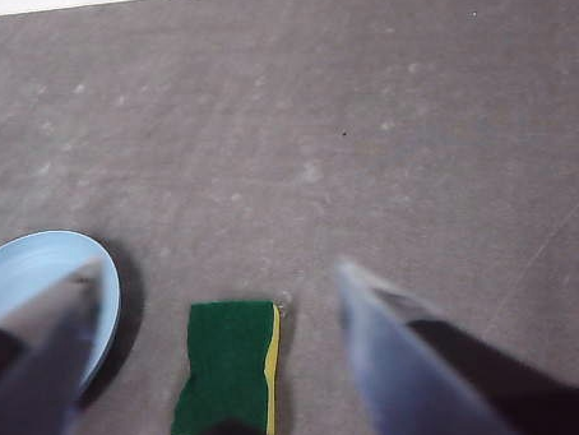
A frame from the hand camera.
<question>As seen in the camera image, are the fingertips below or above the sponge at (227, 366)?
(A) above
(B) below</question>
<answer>A</answer>
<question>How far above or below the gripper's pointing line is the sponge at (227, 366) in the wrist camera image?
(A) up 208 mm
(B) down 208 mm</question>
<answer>B</answer>
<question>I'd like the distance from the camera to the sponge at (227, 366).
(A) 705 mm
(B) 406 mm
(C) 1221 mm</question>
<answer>B</answer>
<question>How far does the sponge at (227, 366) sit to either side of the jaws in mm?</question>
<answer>right 5 mm</answer>
